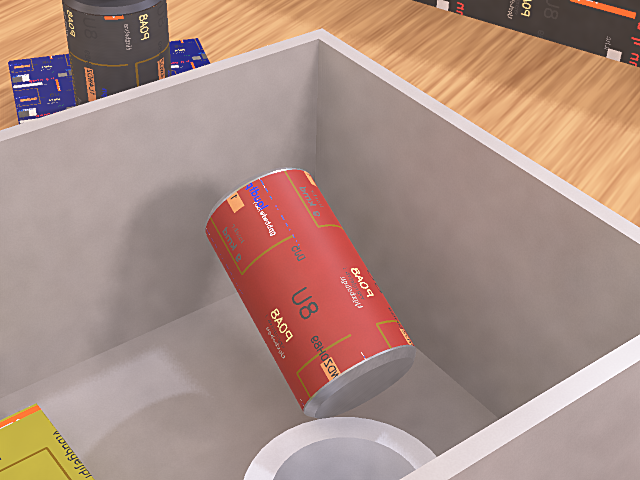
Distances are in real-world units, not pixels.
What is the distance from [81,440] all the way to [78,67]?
0.30 m

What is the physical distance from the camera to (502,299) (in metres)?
0.57

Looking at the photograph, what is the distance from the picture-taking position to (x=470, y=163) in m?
0.55

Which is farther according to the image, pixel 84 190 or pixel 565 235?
pixel 84 190

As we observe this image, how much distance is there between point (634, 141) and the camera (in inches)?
33.98

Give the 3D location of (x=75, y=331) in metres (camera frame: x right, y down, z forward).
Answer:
(-0.145, 0.054, 0.626)

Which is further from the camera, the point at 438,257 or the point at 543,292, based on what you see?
the point at 438,257

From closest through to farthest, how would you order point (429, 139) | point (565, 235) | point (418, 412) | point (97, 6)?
point (565, 235) → point (429, 139) → point (418, 412) → point (97, 6)

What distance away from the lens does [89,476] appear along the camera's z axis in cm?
54.4

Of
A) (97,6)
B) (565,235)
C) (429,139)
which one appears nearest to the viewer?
(565,235)

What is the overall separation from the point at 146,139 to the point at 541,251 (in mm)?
223

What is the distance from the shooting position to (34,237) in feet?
1.88

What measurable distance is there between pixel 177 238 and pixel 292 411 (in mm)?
125

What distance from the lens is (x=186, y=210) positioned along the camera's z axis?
63.0 centimetres

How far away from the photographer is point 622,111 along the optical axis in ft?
2.96

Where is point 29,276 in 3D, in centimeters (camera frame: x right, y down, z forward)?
(-16.1, 2.0, 58.3)

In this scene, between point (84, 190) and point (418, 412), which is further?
point (418, 412)

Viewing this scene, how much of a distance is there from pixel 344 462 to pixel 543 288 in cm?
13.7

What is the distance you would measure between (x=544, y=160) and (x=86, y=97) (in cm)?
35.8

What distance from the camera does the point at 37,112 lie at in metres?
0.83

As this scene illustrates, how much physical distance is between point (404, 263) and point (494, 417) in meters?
0.10

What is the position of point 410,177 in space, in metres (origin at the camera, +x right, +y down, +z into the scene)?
(0.051, -0.036, 0.599)

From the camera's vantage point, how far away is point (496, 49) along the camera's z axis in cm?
98.5
